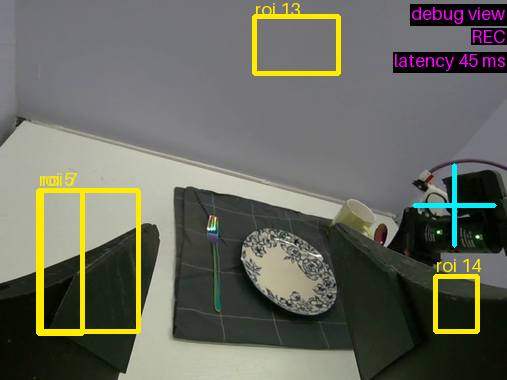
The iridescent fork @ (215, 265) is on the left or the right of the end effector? Left
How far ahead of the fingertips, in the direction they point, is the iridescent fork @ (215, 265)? 174 millimeters
